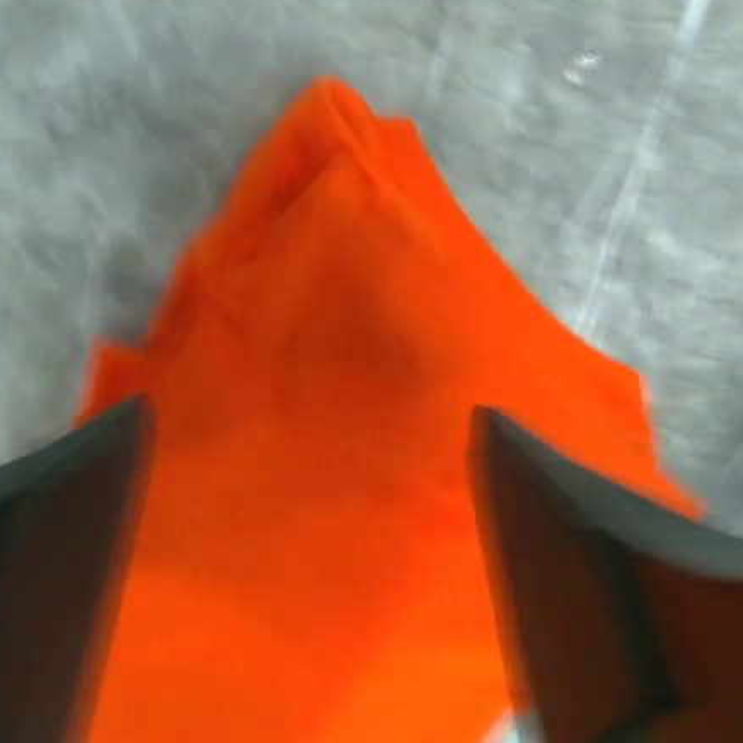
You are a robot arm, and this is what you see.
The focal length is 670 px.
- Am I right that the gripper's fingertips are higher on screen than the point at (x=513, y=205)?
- No.
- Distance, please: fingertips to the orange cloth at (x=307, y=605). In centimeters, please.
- About 10.6cm straight-line.
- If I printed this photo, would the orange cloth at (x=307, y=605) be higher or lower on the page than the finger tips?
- The orange cloth at (x=307, y=605) is lower in the photo.
